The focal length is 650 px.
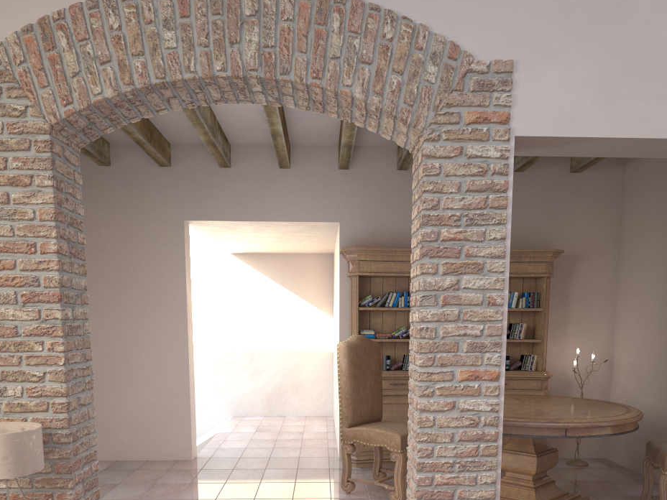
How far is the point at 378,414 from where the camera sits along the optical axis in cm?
510

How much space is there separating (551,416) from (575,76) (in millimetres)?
1944

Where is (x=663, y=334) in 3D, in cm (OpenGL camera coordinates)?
(273, -67, -532)

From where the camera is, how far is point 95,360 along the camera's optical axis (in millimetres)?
6115

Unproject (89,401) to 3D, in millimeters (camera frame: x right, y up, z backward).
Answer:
(-1341, -815, -3520)

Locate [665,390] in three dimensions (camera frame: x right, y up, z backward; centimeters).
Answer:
(273, -112, -518)

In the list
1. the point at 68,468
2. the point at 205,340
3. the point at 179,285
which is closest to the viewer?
the point at 68,468

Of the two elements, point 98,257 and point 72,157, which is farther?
point 98,257

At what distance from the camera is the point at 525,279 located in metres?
6.22

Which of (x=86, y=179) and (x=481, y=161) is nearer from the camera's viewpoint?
(x=481, y=161)

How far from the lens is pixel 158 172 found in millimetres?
6300

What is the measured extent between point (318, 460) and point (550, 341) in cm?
251

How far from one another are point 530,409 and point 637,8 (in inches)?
92.8

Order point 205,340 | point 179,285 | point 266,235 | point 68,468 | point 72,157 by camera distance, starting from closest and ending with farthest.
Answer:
1. point 68,468
2. point 72,157
3. point 179,285
4. point 266,235
5. point 205,340

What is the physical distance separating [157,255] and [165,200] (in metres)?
0.49

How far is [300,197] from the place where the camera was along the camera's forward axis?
6304 mm

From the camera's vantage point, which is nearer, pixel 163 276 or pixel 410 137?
pixel 410 137

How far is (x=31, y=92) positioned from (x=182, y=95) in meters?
0.69

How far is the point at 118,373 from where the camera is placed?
610cm

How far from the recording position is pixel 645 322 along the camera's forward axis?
5646 mm

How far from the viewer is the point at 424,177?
11.1 ft

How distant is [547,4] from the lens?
3.47m

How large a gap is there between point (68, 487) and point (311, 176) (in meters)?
3.82
